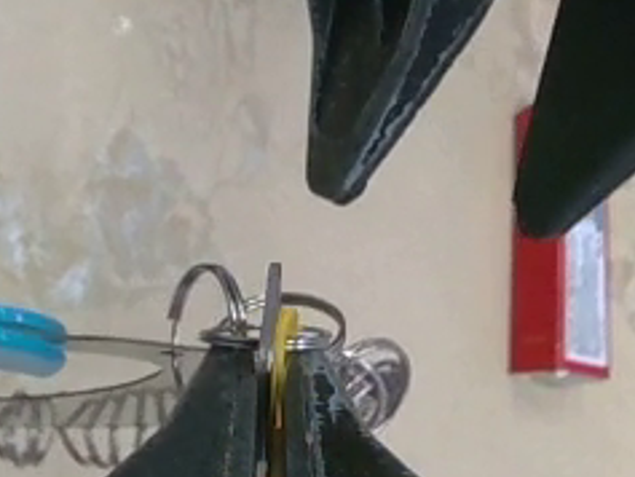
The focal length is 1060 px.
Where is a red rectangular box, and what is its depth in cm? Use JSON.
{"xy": [561, 277], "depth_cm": 67.3}
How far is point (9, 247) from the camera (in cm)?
51.3
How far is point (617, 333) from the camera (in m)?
0.758
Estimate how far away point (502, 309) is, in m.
0.695
